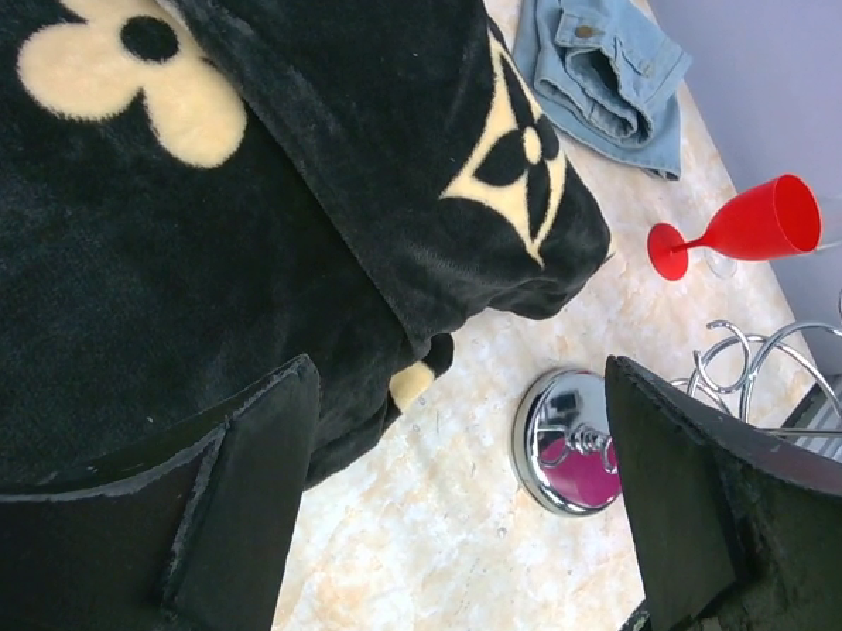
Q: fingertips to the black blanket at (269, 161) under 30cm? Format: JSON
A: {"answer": true}
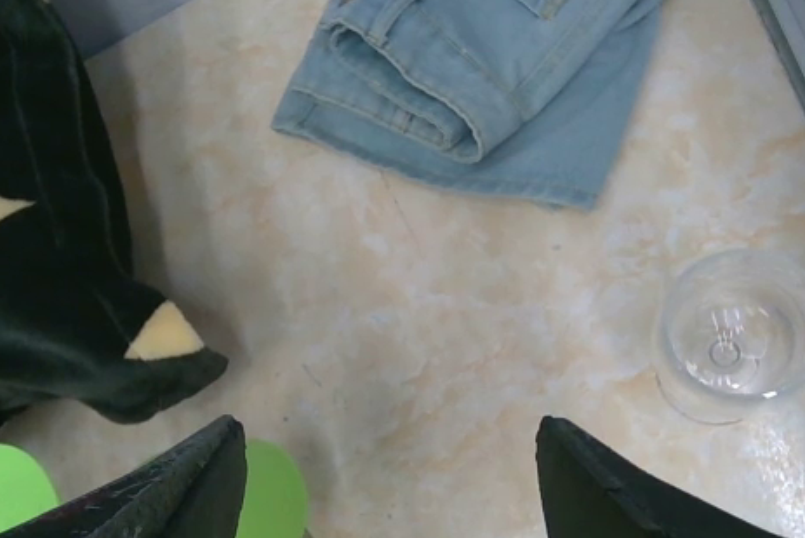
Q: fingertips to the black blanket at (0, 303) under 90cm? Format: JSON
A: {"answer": true}
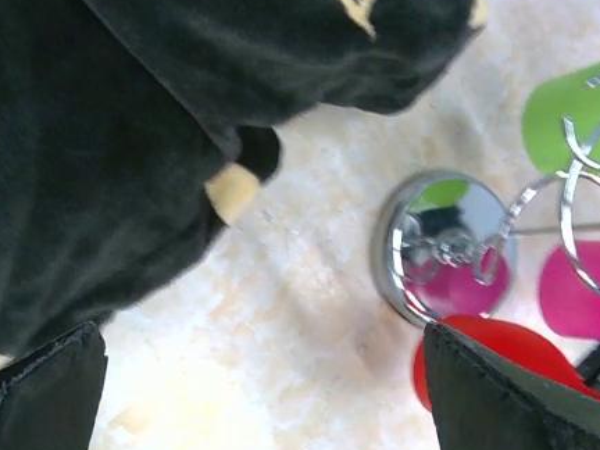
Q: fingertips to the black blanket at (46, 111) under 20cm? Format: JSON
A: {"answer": true}
